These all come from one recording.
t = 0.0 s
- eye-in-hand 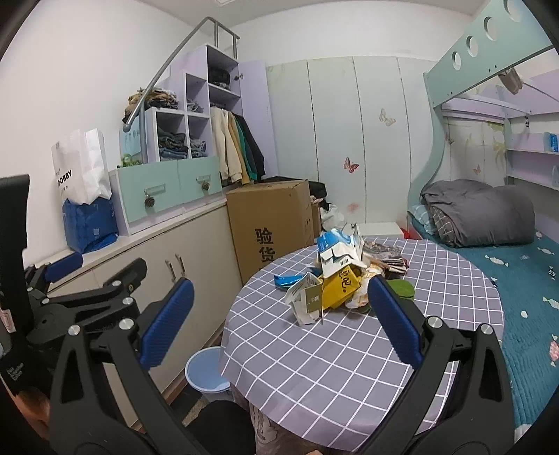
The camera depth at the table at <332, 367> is 227 millimeters.
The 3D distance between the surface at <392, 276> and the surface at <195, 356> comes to 814 millimeters.
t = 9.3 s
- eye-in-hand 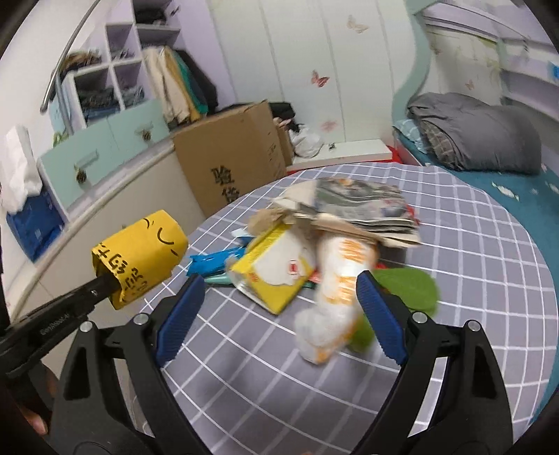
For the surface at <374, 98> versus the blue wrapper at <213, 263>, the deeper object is the surface at <374, 98>.
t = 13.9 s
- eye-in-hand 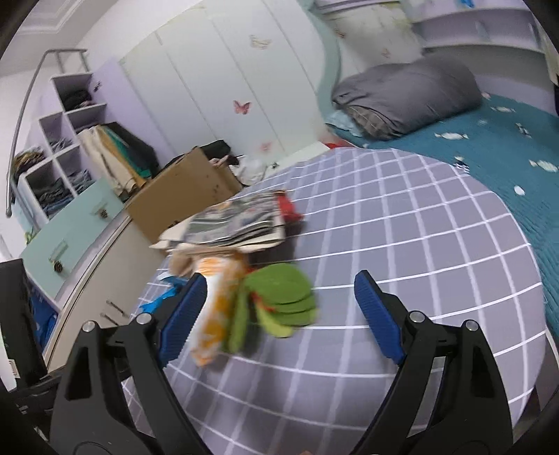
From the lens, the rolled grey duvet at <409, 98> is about 785 millimeters away.
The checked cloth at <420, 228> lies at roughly 171 millimeters from the camera.
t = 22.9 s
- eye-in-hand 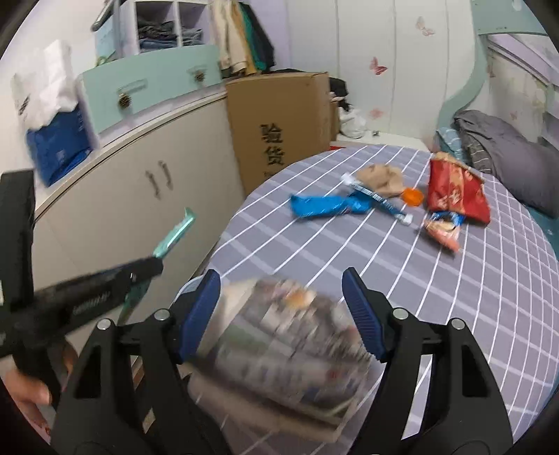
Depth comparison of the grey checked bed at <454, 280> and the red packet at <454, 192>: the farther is the red packet.
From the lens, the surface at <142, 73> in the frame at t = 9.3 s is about 820 millimeters away.
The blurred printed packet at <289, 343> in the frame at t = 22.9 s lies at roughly 143 millimeters from the camera.
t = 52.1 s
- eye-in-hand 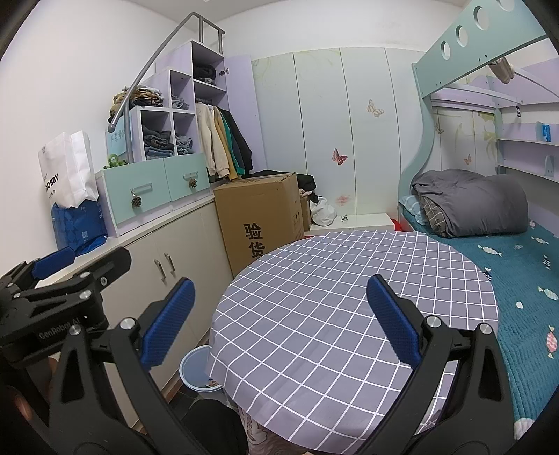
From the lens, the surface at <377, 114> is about 1467 millimeters away.
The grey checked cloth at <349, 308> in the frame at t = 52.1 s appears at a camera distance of 330 millimeters.
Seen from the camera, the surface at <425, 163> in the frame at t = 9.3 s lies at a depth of 915 millimeters.
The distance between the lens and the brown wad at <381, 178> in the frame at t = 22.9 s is 257 millimeters.
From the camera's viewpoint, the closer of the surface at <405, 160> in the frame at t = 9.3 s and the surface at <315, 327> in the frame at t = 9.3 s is the surface at <315, 327> in the frame at t = 9.3 s.
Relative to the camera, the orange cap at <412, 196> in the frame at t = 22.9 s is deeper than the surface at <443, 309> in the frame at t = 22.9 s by 114 millimeters.
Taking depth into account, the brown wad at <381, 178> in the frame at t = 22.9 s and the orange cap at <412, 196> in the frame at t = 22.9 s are 54 millimeters apart.
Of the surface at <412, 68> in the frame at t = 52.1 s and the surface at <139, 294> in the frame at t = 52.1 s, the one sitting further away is the surface at <412, 68> in the frame at t = 52.1 s.
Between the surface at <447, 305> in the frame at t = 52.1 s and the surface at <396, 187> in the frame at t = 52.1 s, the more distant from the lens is the surface at <396, 187> in the frame at t = 52.1 s.
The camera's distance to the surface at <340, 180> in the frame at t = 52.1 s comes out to 1712 millimeters.
